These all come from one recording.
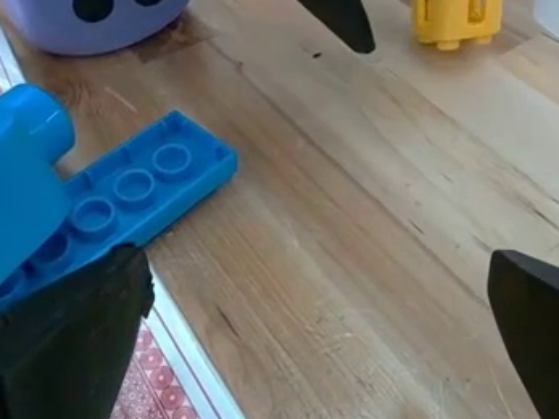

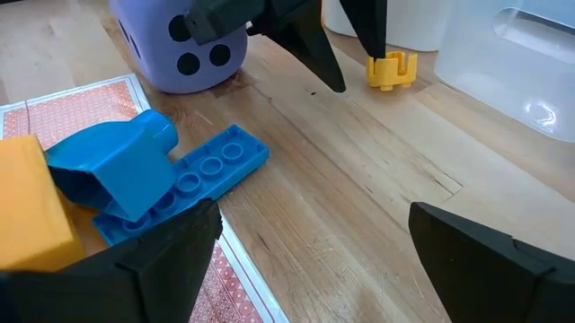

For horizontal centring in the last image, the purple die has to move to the right.
